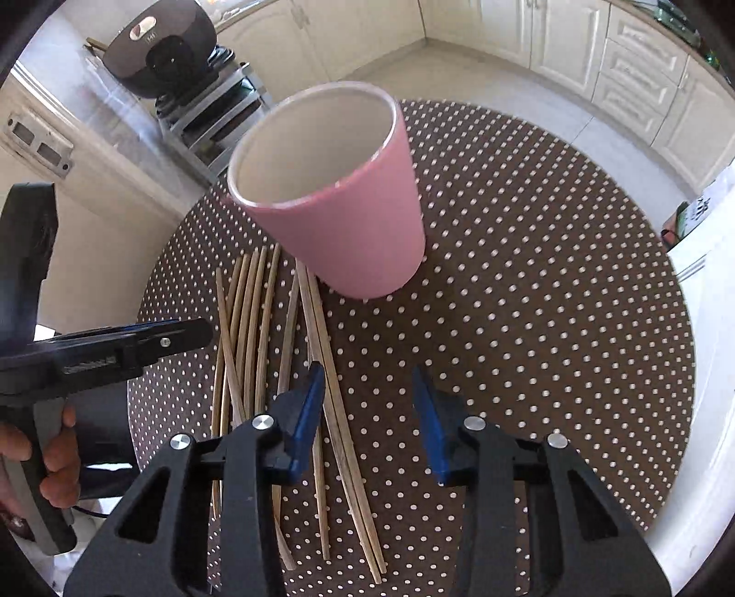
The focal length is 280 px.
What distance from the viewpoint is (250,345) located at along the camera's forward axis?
0.180m

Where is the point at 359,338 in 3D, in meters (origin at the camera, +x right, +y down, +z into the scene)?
(-0.004, 0.024, 0.167)

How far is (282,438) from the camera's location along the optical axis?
0.071 meters

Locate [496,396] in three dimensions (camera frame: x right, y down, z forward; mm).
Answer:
(72, 55, 140)

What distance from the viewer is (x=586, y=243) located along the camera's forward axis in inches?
5.99

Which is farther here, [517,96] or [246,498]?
[517,96]

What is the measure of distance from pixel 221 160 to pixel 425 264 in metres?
0.823

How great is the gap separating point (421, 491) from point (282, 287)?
0.159 m

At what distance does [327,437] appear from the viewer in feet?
0.504

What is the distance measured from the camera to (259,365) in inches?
6.82

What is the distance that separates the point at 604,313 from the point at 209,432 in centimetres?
28.8

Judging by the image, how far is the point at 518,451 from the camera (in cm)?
6.3

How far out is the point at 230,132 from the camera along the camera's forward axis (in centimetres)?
66.4

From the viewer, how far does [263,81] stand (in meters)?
1.052

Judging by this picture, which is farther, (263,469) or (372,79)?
(372,79)

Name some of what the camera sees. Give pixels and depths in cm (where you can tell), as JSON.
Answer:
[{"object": "chopsticks", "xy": [263, 350], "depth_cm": 17.7}, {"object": "dark appliance", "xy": [161, 51]}, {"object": "cup", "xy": [340, 198]}, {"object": "metal rack", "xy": [212, 120], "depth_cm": 59.0}]

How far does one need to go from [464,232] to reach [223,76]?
0.781 metres

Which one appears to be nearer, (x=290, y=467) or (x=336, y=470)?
(x=290, y=467)
